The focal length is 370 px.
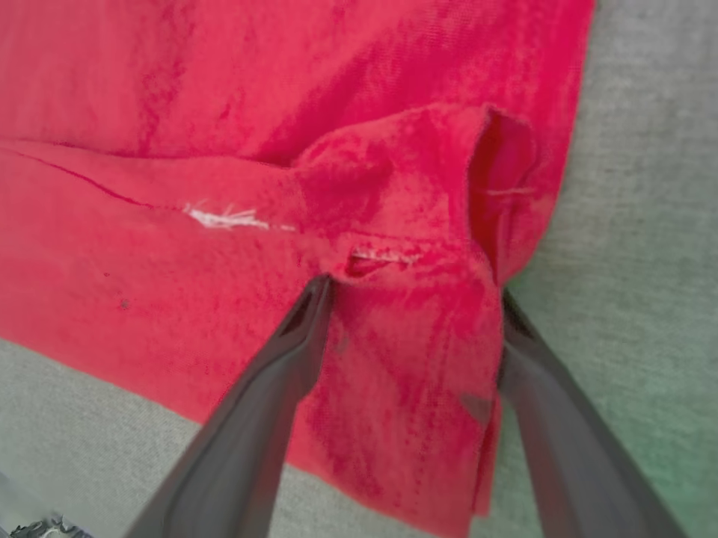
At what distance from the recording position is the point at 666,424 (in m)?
0.074

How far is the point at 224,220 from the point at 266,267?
1.9 cm

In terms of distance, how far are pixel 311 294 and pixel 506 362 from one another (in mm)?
52

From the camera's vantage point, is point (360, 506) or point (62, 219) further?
point (62, 219)

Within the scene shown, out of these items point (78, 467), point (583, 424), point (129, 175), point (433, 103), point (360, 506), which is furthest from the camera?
point (78, 467)

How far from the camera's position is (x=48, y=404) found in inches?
7.18

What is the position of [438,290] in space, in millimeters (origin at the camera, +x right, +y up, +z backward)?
(20, -5, -92)

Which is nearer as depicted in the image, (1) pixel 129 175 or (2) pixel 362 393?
(2) pixel 362 393

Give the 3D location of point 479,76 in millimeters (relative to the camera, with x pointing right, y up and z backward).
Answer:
(29, 47, -85)

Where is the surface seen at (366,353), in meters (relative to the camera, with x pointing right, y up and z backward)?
(0.002, -0.024, -0.104)

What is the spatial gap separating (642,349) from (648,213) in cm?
3.0

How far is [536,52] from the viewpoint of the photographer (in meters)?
0.077

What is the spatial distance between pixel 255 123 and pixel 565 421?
112mm

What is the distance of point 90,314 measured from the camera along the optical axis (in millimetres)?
156

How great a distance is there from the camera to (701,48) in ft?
0.212

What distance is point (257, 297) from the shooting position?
118 mm

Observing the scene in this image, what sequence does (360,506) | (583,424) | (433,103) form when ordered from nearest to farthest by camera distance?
1. (583,424)
2. (433,103)
3. (360,506)

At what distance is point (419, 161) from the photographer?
0.092 m

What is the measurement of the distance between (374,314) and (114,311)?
4.30 inches

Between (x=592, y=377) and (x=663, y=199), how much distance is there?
43mm

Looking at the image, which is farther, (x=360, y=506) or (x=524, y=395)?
(x=360, y=506)

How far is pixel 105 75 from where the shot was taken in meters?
0.139

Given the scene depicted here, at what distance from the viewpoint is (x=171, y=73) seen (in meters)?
0.129
